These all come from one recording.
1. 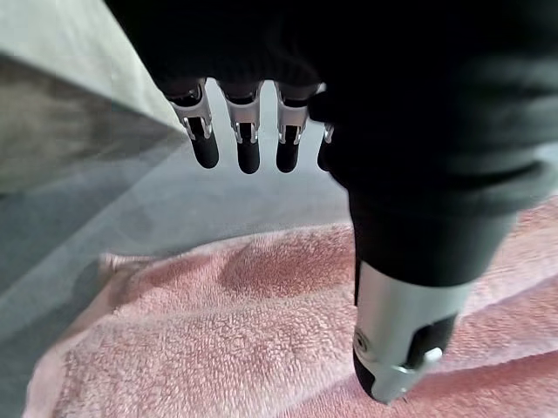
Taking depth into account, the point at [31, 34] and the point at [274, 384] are 16cm apart.
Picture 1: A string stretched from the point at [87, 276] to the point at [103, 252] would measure 3cm.
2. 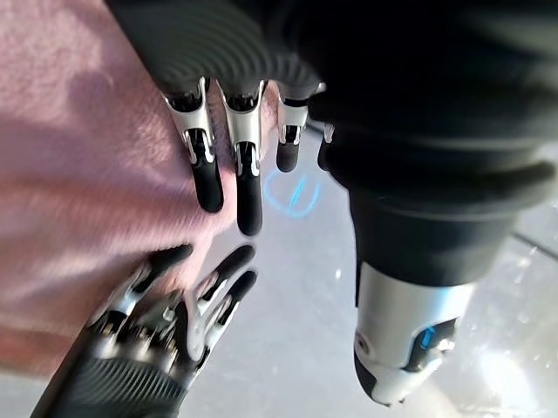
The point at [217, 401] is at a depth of 37cm.
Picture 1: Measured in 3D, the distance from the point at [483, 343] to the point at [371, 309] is 11cm.
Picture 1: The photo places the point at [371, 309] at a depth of 9cm.
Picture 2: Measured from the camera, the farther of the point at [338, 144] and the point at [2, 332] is the point at [2, 332].
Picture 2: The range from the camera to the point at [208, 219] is 17cm.
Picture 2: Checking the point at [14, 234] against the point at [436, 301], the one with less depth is the point at [436, 301].
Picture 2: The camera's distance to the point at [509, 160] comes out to 5cm.
